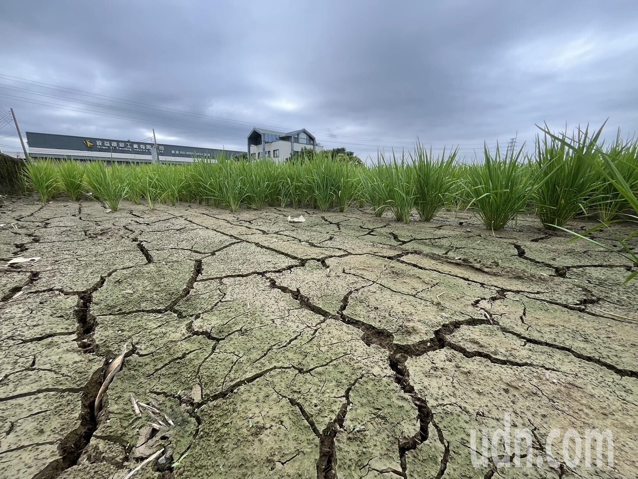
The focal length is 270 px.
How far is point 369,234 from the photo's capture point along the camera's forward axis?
226 centimetres

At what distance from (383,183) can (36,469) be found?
282cm

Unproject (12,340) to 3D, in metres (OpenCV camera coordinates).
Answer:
(-1.03, 0.34, 0.89)

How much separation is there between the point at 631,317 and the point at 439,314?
0.70 metres

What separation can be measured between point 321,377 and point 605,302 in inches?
49.3

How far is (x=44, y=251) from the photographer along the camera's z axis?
1.77 metres

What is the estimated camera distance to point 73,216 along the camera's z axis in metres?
2.99

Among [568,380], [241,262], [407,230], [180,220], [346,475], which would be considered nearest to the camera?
[346,475]

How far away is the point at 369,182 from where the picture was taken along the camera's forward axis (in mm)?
2969

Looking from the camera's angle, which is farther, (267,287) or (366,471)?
(267,287)

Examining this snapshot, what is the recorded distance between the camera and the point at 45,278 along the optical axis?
135cm

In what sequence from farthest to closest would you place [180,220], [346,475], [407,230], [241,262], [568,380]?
[180,220] → [407,230] → [241,262] → [568,380] → [346,475]

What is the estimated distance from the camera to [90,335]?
0.94 m

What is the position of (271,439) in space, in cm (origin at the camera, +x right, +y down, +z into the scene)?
(-11, 45, 60)

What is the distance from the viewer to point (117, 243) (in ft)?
6.49

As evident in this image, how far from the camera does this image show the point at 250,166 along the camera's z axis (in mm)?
3570

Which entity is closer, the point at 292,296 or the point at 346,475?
the point at 346,475

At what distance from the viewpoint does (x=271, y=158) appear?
425 centimetres

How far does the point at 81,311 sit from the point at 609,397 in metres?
1.76

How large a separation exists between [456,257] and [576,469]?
48.8 inches

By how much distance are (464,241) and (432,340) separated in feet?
4.21

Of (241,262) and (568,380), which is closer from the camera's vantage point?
(568,380)

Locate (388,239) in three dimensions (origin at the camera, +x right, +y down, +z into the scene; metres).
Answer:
(0.54, 0.00, 2.10)
